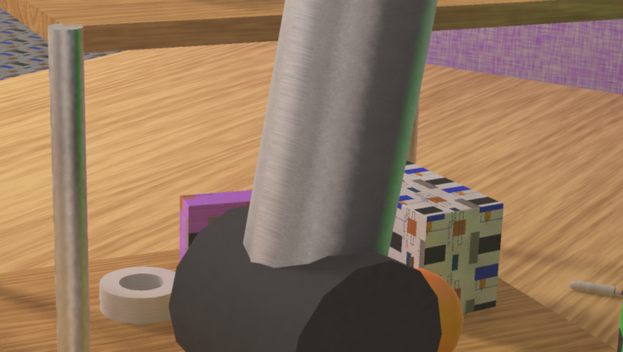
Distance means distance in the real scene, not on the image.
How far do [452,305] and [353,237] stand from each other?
33.5 centimetres

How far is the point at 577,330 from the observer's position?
89.0 cm

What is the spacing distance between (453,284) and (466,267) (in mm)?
16

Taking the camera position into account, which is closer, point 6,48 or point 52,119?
point 52,119

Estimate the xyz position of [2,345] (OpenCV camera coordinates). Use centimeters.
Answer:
(-20.2, 11.1, 83.9)

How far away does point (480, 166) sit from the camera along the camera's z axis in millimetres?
1314

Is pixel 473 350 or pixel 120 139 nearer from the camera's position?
pixel 473 350

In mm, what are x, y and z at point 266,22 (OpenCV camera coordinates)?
(-23, -79, 660)

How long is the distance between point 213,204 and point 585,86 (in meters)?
0.881

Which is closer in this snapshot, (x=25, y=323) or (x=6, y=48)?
(x=25, y=323)

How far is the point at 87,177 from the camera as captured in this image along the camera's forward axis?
4.063 ft

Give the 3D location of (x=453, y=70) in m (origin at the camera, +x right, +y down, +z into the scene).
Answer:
(0.195, -0.144, 1.752)

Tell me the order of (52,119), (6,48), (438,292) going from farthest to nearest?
(6,48) → (438,292) → (52,119)

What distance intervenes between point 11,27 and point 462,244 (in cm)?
545.9

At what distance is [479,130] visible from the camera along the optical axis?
4.758ft

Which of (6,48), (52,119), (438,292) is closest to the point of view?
(52,119)

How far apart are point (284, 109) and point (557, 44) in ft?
4.117

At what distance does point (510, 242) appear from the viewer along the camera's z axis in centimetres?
109.8

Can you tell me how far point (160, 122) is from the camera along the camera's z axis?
1.441 metres

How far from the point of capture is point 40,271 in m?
0.964

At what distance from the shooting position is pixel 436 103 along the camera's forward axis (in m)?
1.568

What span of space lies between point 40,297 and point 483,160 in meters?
0.572

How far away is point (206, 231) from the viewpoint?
0.518 m
